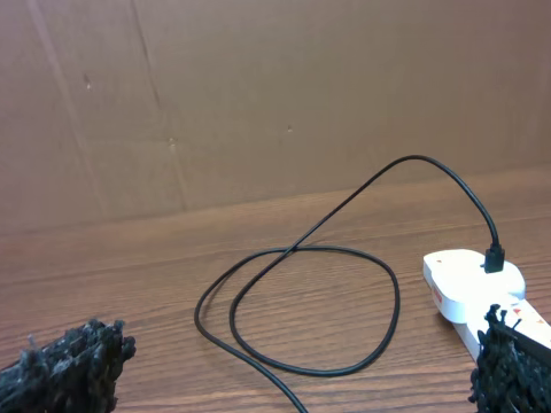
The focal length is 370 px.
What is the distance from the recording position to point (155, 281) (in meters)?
0.470

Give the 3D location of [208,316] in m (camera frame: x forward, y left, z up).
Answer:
(0.394, 0.069, -0.114)

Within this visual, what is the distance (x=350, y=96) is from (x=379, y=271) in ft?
0.956

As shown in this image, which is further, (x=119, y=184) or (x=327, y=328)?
(x=119, y=184)

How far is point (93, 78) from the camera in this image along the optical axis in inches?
22.60

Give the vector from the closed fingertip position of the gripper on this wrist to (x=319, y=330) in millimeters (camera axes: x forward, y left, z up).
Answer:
(252, -35, -82)

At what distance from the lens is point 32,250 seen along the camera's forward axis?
60.6 centimetres

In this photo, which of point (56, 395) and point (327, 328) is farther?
point (327, 328)

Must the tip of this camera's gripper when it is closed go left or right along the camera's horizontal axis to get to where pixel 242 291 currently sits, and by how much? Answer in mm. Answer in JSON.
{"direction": "left", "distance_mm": 42}

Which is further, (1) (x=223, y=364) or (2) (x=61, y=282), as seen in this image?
(2) (x=61, y=282)

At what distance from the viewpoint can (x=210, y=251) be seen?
0.512m

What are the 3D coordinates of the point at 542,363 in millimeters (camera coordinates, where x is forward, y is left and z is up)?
(68, -52, -30)

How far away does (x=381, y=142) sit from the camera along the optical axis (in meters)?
0.600

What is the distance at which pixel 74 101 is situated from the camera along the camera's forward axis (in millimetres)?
589

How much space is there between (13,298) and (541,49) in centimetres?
80.9

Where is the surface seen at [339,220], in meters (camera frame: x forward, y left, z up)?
(0.535, -0.093, -0.021)

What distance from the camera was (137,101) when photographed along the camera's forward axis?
0.587 metres

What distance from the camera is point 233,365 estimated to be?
329mm

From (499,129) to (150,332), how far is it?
1.935 feet

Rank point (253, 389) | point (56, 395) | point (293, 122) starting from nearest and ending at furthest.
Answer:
point (56, 395)
point (253, 389)
point (293, 122)

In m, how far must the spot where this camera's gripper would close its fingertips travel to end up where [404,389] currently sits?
0.229

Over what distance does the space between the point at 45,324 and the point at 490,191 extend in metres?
0.611

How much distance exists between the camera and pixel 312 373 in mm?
304

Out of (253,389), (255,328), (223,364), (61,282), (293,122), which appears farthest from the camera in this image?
(293,122)

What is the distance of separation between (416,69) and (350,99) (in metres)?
0.108

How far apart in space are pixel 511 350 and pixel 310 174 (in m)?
0.556

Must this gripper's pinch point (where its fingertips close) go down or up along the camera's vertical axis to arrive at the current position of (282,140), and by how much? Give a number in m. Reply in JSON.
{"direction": "up", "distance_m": 0.141}
